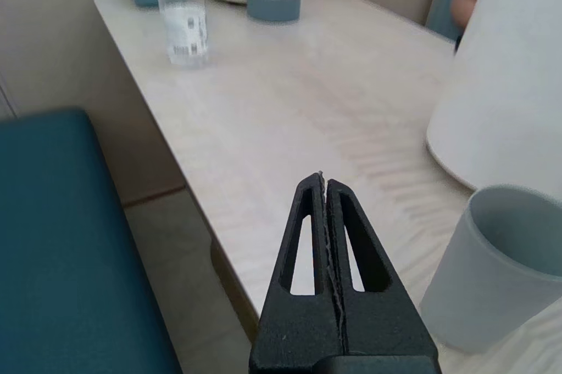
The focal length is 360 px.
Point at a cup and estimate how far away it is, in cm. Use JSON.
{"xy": [508, 269], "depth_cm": 21.4}
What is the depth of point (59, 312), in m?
0.599
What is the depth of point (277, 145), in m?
0.471
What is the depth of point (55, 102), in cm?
104.8
